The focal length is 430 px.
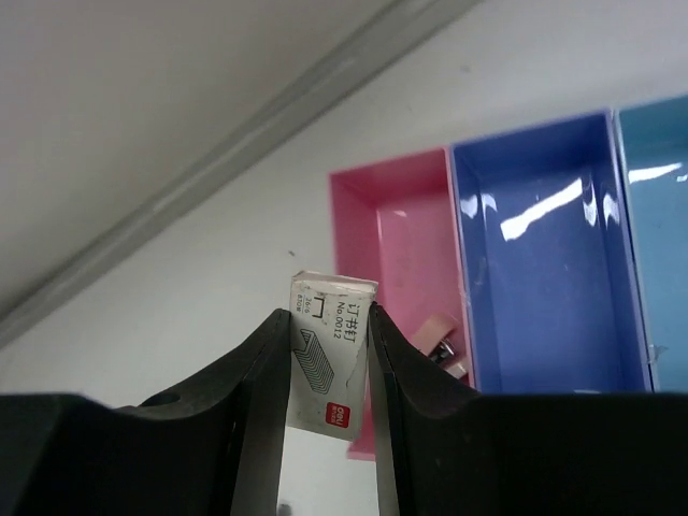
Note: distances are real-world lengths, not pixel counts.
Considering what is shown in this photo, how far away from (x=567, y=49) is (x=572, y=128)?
0.096 metres

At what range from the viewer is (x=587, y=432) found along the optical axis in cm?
3.1

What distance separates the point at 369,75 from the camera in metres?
0.329

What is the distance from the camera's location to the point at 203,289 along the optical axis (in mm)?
392

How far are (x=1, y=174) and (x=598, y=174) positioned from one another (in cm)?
43.1

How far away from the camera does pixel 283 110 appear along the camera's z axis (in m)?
0.367

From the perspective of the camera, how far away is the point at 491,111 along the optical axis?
11.14 inches

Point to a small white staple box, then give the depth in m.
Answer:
(326,383), 0.132 m

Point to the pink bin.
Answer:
[400, 230]

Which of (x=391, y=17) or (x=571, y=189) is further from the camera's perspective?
(x=391, y=17)

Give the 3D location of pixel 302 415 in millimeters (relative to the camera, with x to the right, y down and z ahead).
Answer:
(-14, 49, 134)

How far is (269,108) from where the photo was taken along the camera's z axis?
37.6 centimetres

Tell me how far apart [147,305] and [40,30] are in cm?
25.6

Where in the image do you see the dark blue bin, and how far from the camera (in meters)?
(548, 248), 0.260 meters

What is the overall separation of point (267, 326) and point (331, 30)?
292mm

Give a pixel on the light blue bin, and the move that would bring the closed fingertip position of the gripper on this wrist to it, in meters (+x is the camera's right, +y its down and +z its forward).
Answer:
(657, 214), offset (0.180, -0.045, 0.086)

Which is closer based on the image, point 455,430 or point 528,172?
point 455,430

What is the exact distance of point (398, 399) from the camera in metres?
0.073

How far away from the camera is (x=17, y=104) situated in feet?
0.927

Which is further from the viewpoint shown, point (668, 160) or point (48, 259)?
point (48, 259)

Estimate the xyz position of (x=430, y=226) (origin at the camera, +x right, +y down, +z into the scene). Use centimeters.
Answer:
(5.8, -2.4, 29.4)
